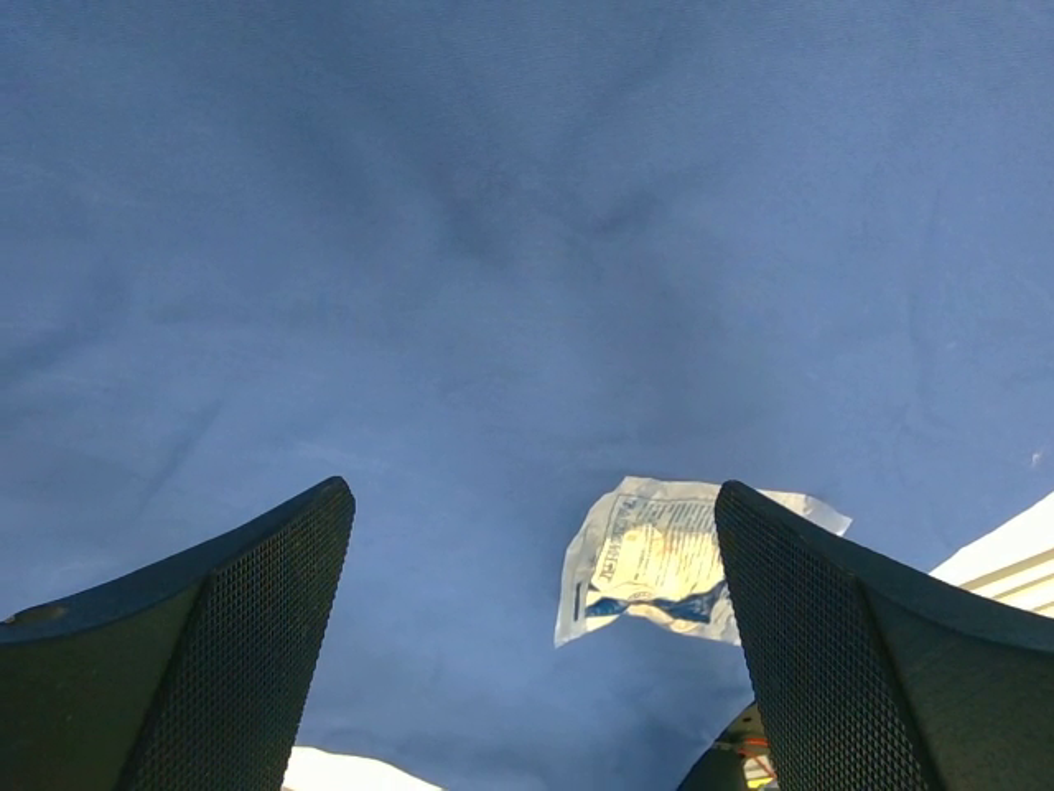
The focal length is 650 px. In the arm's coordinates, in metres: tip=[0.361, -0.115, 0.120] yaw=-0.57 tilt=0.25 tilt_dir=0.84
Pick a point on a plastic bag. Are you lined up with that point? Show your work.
Plastic bag: at (643, 559)
Going straight down, the gripper lands at: (524, 294)
Error right in the image ≈ 0.057 m
Error up in the image ≈ -0.137 m
Image right, in the arm's axes = (cos(yaw), sin(yaw)) = (cos(-0.57), sin(-0.57)) = (0.842, -0.540)
Image up, in the arm's axes = (-sin(yaw), cos(yaw)) = (0.540, 0.842)
Move = error right × image right + error up × image up = 0.057 × (0.842, -0.540) + (-0.137) × (0.540, 0.842) = (-0.026, -0.146) m
New position = tip + move = (0.361, -0.115) + (-0.026, -0.146) = (0.335, -0.261) m
Length of the move = √((-0.026)² + (-0.146)²) = 0.148 m
Lined up (within 0.02 m)? 0.148 ≥ 0.02, so no
